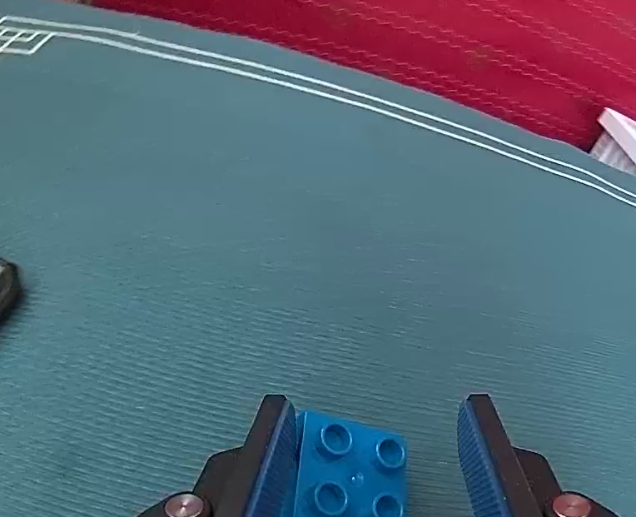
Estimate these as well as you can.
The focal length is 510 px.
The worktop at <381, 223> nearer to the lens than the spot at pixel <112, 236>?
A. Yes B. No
B. No

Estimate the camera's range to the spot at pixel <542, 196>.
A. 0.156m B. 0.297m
B. 0.297m

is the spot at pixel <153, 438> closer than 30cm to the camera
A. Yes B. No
A. Yes

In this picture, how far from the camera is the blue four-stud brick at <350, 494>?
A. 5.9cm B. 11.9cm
B. 11.9cm

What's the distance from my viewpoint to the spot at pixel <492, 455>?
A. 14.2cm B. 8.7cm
B. 8.7cm

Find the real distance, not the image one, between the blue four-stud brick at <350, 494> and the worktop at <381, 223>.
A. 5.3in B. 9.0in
A. 5.3in

